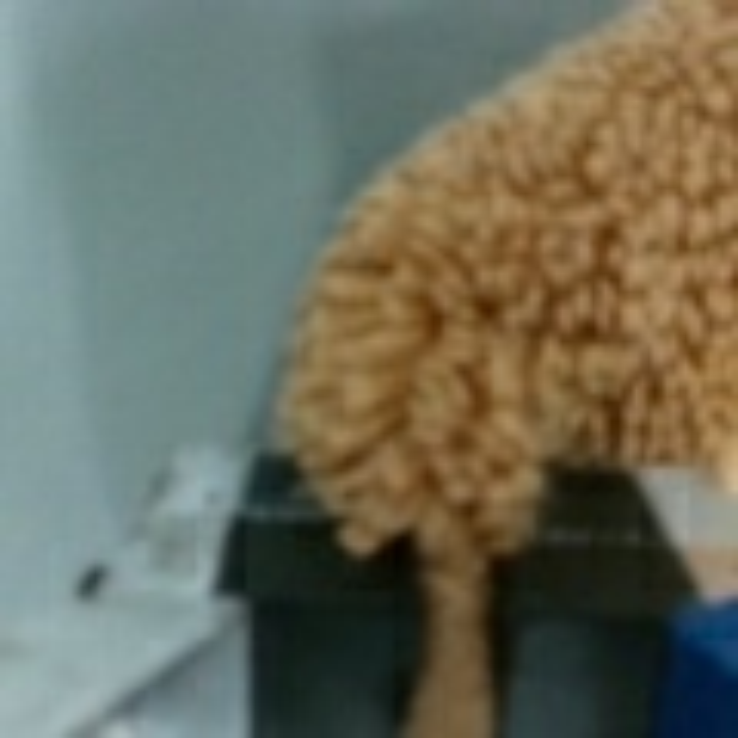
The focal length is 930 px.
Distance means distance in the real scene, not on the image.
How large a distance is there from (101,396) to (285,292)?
2.5cm

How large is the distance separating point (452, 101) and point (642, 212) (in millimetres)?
35

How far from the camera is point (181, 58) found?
97mm

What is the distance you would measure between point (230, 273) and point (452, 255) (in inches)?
1.71

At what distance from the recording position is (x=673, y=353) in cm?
7.4

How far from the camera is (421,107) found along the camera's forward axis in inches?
3.88

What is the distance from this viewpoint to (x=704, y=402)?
7.6cm

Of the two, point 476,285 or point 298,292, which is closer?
point 476,285

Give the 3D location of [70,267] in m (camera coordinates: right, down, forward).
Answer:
(-0.036, -0.014, 0.103)

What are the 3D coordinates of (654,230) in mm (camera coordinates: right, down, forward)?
(20, -13, 72)

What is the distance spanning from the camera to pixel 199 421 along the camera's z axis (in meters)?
0.110

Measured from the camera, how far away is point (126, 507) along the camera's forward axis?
114 millimetres

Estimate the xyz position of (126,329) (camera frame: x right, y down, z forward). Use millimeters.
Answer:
(-31, -8, 106)

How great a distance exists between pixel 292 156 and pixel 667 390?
4.9 cm

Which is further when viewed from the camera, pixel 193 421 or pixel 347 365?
pixel 193 421

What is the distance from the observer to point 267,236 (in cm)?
10.4

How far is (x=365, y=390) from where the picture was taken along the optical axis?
6.5cm

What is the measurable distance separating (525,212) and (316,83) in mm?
39

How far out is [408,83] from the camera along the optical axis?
98 millimetres

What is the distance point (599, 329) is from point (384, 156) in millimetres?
39
